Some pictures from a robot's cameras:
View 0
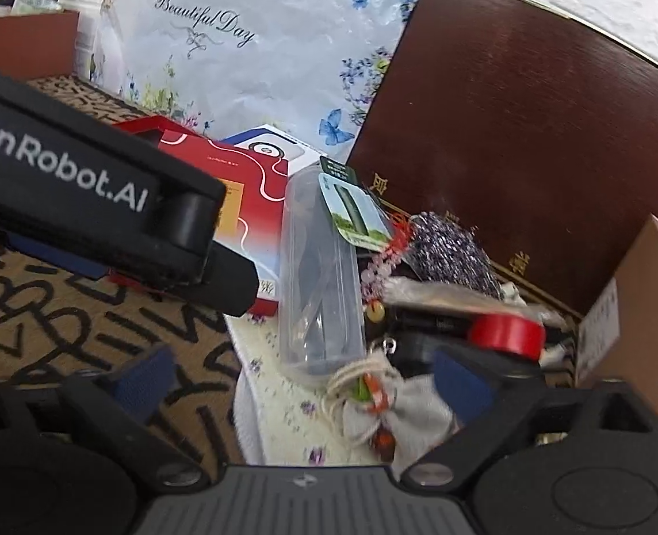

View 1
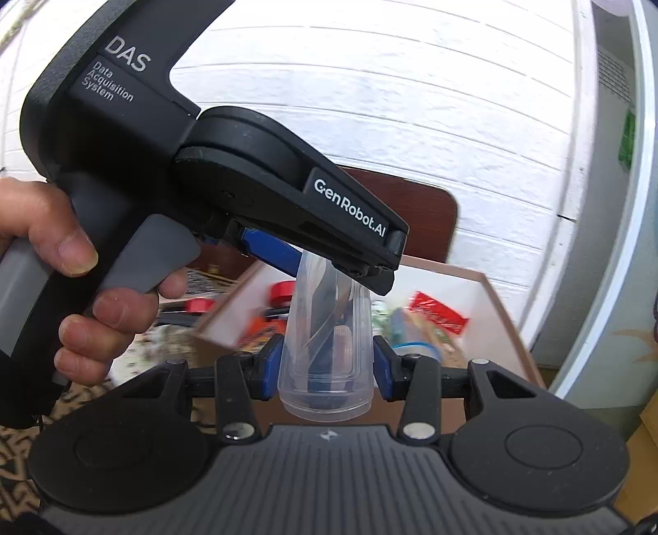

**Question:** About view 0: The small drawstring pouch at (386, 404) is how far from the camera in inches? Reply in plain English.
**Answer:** The distance between the lens and the small drawstring pouch at (386, 404) is 7.3 inches.

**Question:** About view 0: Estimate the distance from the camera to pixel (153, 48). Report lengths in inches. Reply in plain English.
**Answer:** From the lens, pixel (153, 48) is about 18.6 inches away.

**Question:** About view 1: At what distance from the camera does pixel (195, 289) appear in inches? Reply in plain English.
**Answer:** Looking through the camera, pixel (195, 289) is about 16.1 inches away.

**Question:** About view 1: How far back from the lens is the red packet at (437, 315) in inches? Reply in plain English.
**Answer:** From where the picture was taken, the red packet at (437, 315) is about 17.6 inches away.

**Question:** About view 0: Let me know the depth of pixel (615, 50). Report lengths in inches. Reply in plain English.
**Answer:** The distance from the camera to pixel (615, 50) is 9.9 inches.

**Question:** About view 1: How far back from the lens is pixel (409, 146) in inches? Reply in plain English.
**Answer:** The photo places pixel (409, 146) at a depth of 17.6 inches.

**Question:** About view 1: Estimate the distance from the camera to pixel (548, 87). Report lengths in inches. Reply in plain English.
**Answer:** Pixel (548, 87) sits 14.2 inches from the camera.

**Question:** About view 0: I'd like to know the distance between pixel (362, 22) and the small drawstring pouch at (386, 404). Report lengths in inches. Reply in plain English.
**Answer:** Between pixel (362, 22) and the small drawstring pouch at (386, 404), the distance is 12.6 inches.

